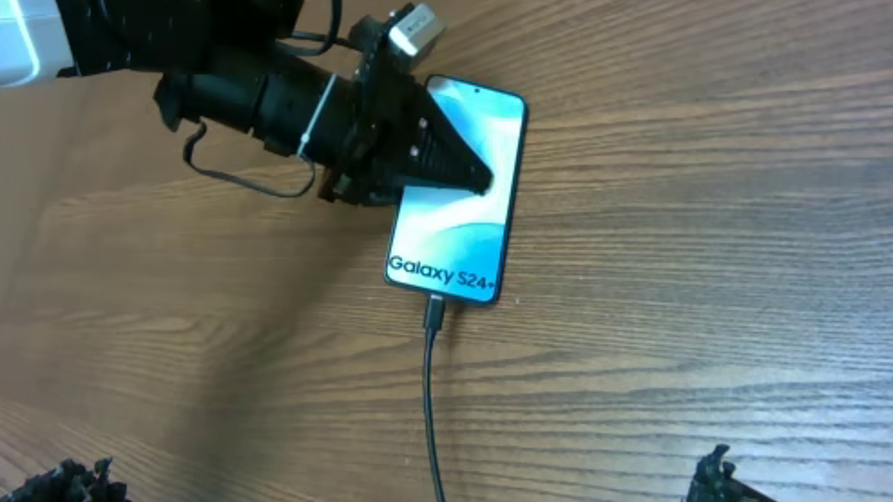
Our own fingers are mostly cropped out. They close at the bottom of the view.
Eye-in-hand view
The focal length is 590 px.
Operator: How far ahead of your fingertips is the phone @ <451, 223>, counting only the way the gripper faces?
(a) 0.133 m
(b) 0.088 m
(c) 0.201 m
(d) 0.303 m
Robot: (d) 0.303 m
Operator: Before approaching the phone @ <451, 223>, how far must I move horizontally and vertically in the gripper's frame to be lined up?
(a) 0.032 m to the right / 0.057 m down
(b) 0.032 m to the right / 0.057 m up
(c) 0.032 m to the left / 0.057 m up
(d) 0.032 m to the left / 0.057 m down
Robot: (a) 0.032 m to the right / 0.057 m down
